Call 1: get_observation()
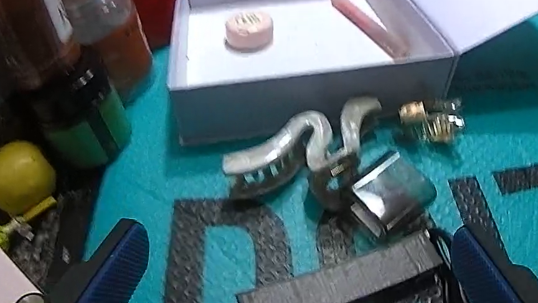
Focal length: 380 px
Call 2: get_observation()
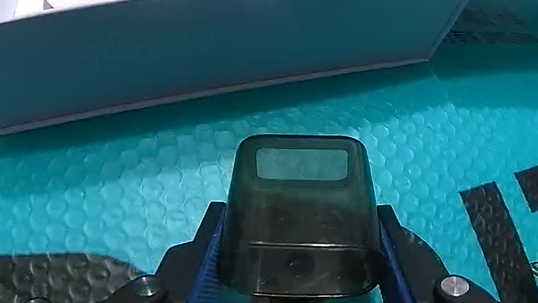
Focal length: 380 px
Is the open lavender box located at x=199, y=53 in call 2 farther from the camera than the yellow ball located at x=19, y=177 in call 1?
no
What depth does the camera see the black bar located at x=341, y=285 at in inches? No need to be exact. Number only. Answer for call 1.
8
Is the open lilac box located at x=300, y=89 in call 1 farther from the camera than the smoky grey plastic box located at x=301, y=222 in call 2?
yes
